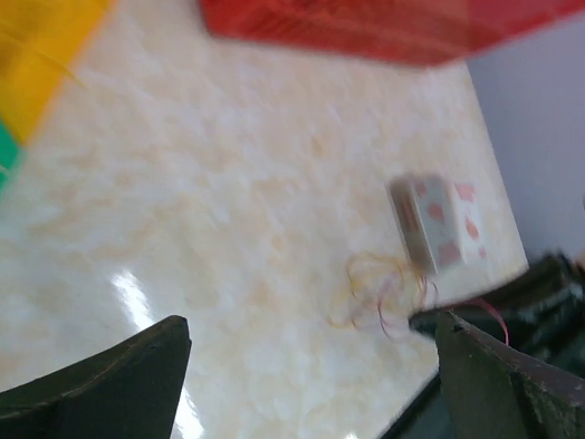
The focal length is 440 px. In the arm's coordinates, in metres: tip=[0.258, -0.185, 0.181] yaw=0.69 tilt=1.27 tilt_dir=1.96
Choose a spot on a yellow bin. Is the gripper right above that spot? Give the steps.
Yellow bin: at (15, 47)
Where the gripper would land: (130, 354)
Offset right in the picture ≈ -0.091 m
Offset up in the picture ≈ 0.140 m
Picture right, in the arm's axes = (cos(yaw), sin(yaw)) = (cos(0.69), sin(0.69)) = (0.771, 0.637)
Picture up, in the arm's axes = (-sin(yaw), cos(yaw)) = (-0.637, 0.771)
Move = offset right × picture right + offset up × picture up = -0.091 × (0.771, 0.637) + 0.140 × (-0.637, 0.771) = (-0.159, 0.050) m
Target = tip + move = (0.258, -0.185) + (-0.159, 0.050) = (0.099, -0.135) m
Distance to move = √((-0.159)² + 0.050²) = 0.167 m
Lined up (within 0.02 m)? 0.167 ≥ 0.02, so no
